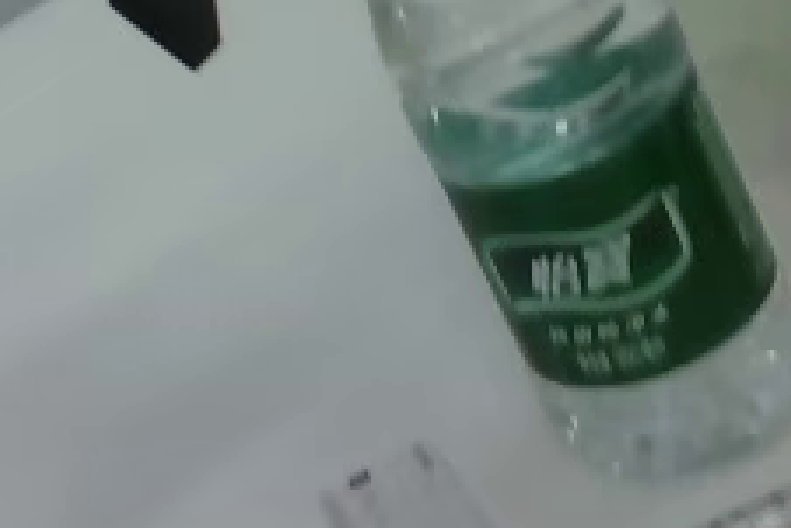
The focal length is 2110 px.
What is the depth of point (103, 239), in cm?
69.0
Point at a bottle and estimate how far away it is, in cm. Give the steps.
Location: (575, 148)
Endpoints: (414, 131), (676, 22)
Apparent span = sqrt((676 - 414)**2 + (131 - 22)**2) = 284 px
Physical span ~ 5.8 cm
Depth = focal length * physical span / apparent span = 2110 * 5.8 / 284 = 43.1 cm
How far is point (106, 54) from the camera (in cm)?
84.3
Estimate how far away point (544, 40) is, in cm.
41.7
